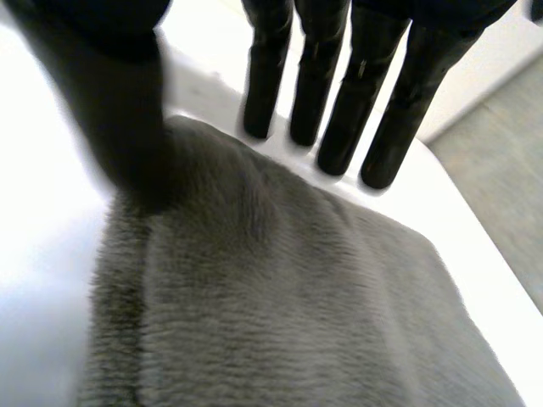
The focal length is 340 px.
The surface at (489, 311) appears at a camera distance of 39.0 cm.
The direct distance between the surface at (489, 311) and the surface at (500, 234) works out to 27.6 cm.
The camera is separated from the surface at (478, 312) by 36.8 cm.
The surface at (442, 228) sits 46.9 cm from the camera.
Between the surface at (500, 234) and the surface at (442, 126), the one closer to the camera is the surface at (500, 234).
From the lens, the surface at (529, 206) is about 57.8 cm away.
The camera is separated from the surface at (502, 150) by 64.4 cm.
